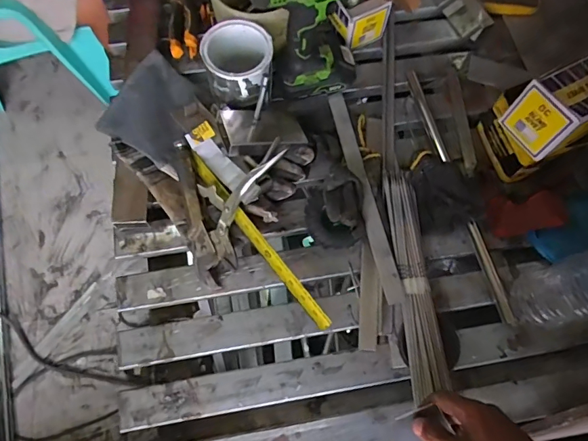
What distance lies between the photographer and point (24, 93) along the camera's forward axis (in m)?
1.669

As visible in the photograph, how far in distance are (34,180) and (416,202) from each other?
148.7 centimetres

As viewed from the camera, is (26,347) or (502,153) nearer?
(502,153)

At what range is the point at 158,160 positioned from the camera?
0.628 m

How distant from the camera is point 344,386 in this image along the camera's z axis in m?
0.560

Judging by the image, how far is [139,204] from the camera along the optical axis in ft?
1.995

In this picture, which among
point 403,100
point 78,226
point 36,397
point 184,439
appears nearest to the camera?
point 184,439

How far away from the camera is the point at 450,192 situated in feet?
2.008

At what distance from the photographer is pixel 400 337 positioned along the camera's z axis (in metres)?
0.577

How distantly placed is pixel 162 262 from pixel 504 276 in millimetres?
507

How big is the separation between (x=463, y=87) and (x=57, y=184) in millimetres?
1445

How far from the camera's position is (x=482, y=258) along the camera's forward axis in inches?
24.16

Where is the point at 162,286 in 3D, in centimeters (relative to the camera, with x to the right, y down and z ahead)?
(-18.5, 9.3, 59.8)

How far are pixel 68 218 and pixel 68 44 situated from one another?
591 mm

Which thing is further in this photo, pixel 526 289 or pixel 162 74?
pixel 162 74

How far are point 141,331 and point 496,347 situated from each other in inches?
19.10

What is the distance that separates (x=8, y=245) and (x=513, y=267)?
1572 mm

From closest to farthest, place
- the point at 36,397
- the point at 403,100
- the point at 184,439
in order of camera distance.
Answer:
the point at 184,439 → the point at 403,100 → the point at 36,397

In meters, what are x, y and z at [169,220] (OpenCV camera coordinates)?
(-0.186, -0.001, 0.632)

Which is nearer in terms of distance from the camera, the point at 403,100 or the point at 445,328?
the point at 445,328

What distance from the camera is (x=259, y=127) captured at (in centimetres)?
68.5

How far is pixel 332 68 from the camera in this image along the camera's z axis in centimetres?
66.4

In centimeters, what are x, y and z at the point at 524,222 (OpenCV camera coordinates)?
(32.9, 0.2, 60.6)
